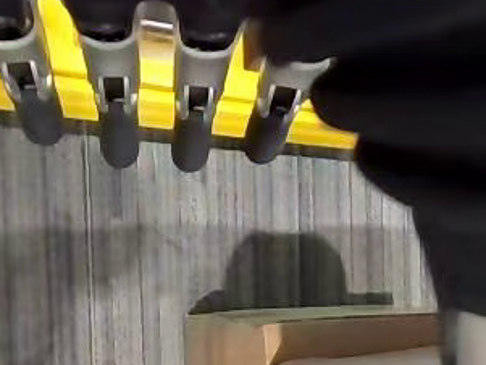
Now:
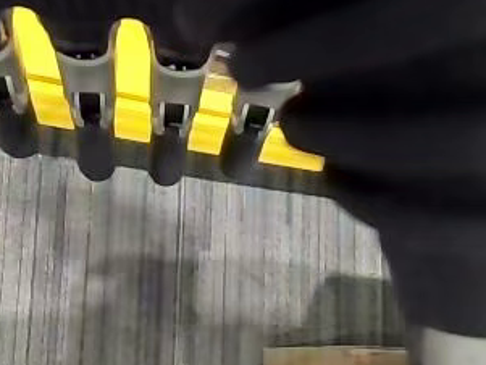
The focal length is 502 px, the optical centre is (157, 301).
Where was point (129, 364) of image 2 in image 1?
[43, 344]
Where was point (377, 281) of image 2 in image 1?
[294, 237]
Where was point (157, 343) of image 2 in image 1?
[71, 320]
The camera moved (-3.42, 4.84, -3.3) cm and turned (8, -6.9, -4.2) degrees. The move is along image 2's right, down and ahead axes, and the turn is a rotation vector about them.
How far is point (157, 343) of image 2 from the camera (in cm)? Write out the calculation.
Match in image 1: (71, 320)
Lens distortion: small
Corrected for the turn = (71, 320) rotated by (-8, 6.9, 4.2) degrees = (128, 386)
Parallax in y = 386 − 343 = 43 px
Pixels from centre = 386 − 301 = 85 px
Depth = (focal length × move down − pixels from centre × move ahead) ÷ parallax = (502 × 4.84 − 85 × (-3.3)) ÷ 43 = (2429.68 − (-280.5)) ÷ 43 = 2710.18 ÷ 43 = 63.0 cm
